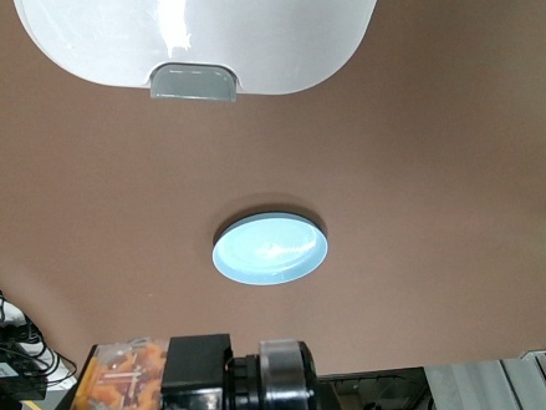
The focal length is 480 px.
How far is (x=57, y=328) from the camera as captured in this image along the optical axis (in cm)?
93.7

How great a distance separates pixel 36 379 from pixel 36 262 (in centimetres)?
45.6

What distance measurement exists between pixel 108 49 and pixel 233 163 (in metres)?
0.32

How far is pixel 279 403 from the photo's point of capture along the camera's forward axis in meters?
0.12

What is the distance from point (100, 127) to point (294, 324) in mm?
624

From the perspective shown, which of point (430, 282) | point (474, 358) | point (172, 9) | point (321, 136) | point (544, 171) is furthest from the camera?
point (474, 358)

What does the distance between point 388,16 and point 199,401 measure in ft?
1.57

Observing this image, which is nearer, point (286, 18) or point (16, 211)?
point (286, 18)

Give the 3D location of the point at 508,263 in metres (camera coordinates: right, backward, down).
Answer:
(0.431, -0.915, 0.109)

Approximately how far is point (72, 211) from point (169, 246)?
162 mm

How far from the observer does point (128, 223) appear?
0.71 metres

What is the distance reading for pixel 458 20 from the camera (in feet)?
1.71

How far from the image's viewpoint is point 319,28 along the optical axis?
0.34m

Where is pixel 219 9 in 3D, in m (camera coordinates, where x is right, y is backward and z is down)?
(-0.035, -0.318, -0.128)

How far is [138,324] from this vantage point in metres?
0.96

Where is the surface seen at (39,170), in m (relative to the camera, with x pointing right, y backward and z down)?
(-0.306, -0.609, -0.046)

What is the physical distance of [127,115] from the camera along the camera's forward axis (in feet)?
1.84

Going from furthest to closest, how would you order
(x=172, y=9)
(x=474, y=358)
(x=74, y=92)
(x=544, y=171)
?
(x=474, y=358)
(x=544, y=171)
(x=74, y=92)
(x=172, y=9)

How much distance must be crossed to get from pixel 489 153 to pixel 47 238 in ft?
2.15

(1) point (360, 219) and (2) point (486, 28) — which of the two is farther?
(1) point (360, 219)

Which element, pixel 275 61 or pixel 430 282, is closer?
pixel 275 61

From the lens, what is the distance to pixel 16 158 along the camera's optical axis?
0.59 meters

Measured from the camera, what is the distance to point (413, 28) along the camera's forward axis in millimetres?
521
